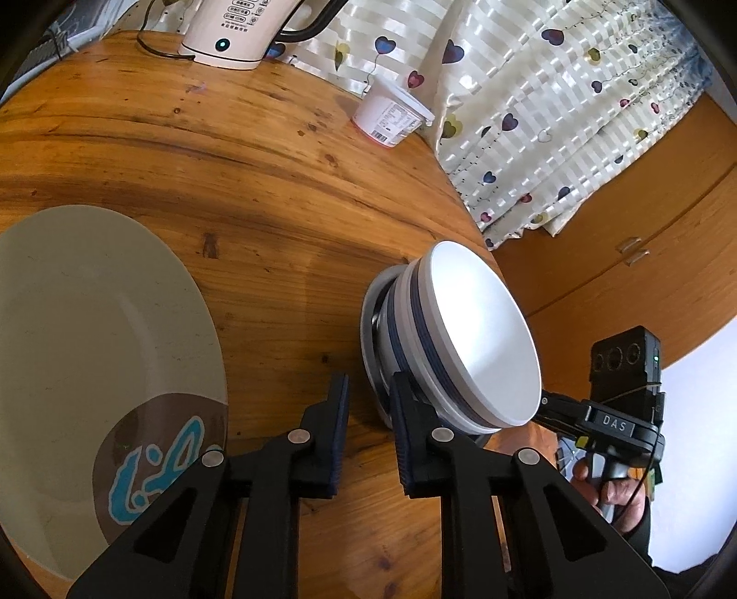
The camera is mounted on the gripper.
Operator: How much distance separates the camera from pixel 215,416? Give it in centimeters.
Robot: 8.3 centimeters
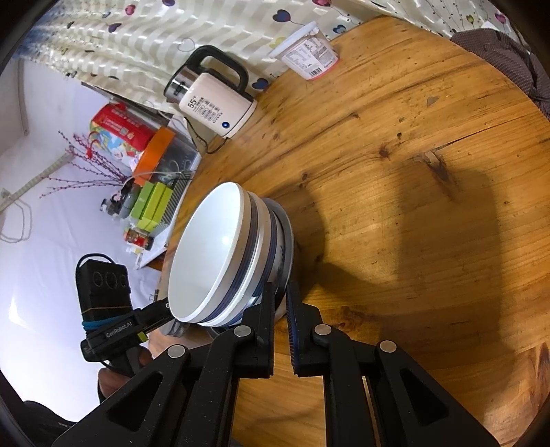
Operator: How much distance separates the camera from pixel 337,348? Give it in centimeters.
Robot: 6.3 centimeters
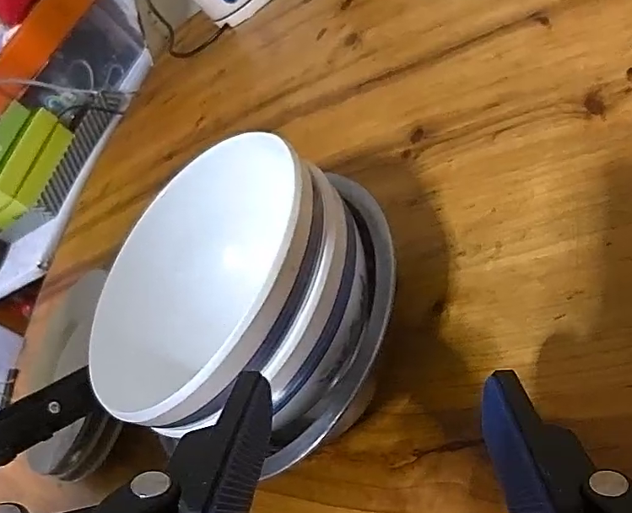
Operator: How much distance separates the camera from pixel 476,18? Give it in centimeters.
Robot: 26.7 centimeters
